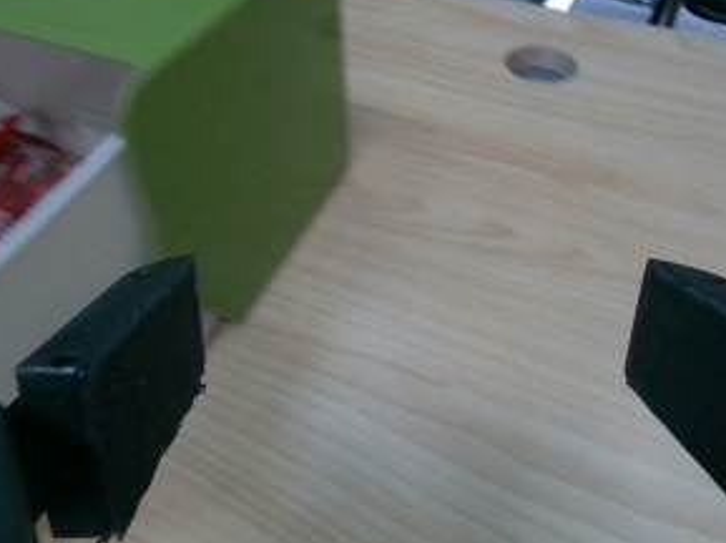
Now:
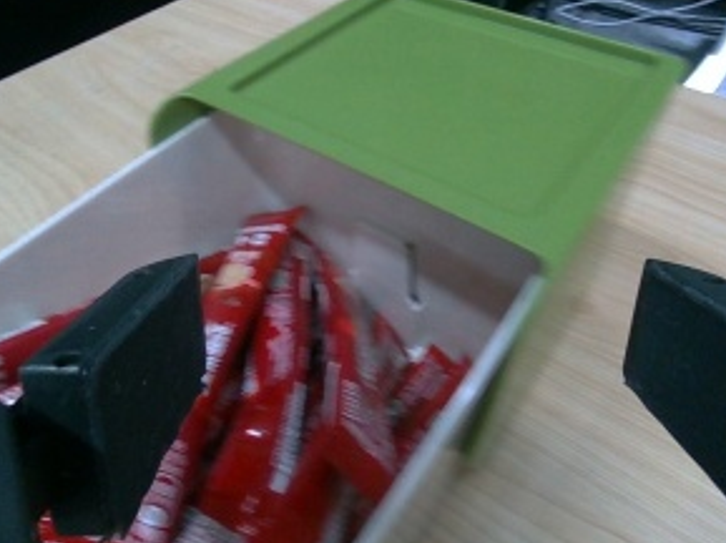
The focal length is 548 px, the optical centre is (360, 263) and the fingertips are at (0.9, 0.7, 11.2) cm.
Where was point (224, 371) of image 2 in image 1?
out of view
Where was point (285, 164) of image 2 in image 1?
[3, 67]
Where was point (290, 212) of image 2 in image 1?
[13, 115]
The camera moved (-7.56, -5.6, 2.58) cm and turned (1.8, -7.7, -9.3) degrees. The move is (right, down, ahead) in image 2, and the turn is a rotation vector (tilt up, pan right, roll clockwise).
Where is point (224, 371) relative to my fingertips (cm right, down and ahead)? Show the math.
Match in image 1: out of view, so can't triangulate
Depth by eye ≈ 16.5 cm
Right of the camera = (x - centre x) * depth / focal length = (224 - 360) * 16.5 / 548 = -4.1 cm
Down from the camera = (y - centre y) * depth / focal length = (371 - 263) * 16.5 / 548 = 3.3 cm
From the fingertips = (right, down, depth) - fingertips = (-4.1, 3.3, 16.5) - (0.9, 0.7, 11.2) = (-5.0, 2.6, 5.3) cm
Would closing now pinch that exact spot? no
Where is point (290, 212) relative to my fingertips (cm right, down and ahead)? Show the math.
Match in image 1: (13, 115)
Lens distortion: small
With the camera's turn undone = (13, 115) rotated by (-1.8, 7.7, 9.3) degrees = (135, 98)
Parallax in x = 135 - 290 = -155 px
Pixels from centre = 135 - 360 = -225 px
Depth = (focal length * move right - pixels from centre * move ahead) / parallax = (548 * (-7.56) - (-225) * 2.58) / (-155) = (-4142.88 - (-580.5)) / (-155) = -3562.38 / (-155) = 23.0 cm
Right of the camera = (x - centre x) * depth / focal length = (290 - 360) * 23.0 / 548 = -2.9 cm
Down from the camera = (y - centre y) * depth / focal length = (212 - 263) * 23.0 / 548 = -2.1 cm
From the fingertips = (right, down, depth) - fingertips = (-2.9, -2.1, 23.0) - (0.9, 0.7, 11.2) = (-3.8, -2.8, 11.8) cm
Would closing now pinch that exact spot? no
